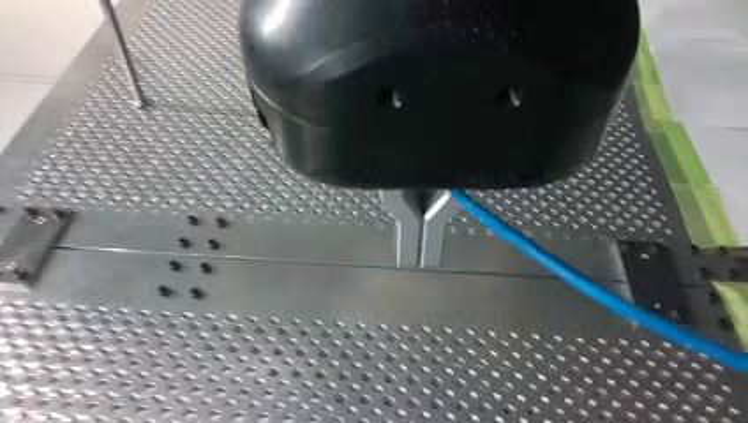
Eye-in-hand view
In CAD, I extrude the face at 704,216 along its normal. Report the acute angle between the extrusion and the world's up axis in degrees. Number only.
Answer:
0
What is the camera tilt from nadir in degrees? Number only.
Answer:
43
